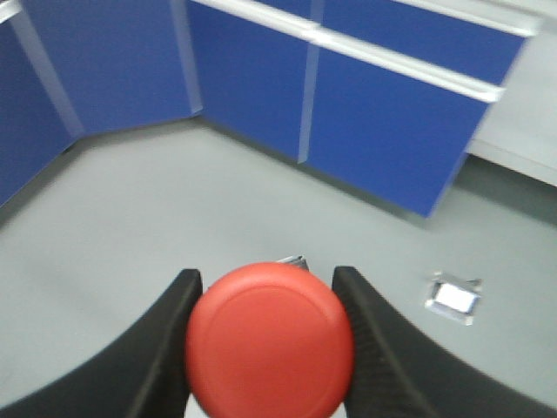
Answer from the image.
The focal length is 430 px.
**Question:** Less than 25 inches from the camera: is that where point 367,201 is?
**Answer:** No

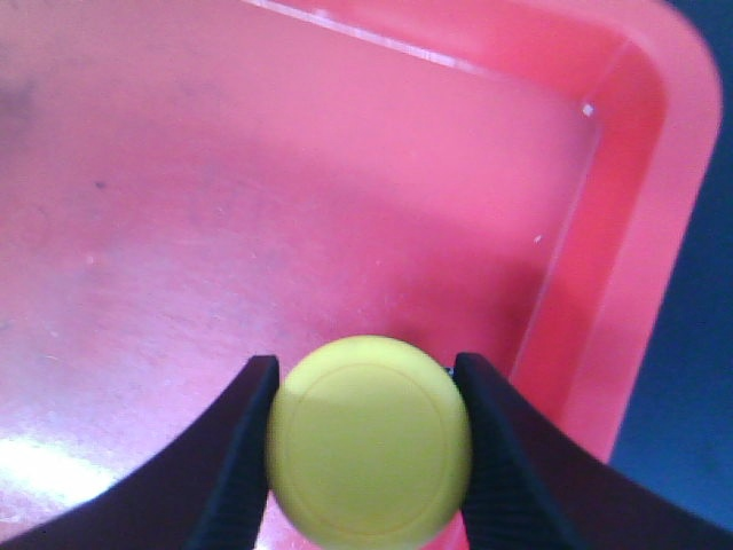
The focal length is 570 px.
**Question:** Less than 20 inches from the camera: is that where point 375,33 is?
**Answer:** Yes

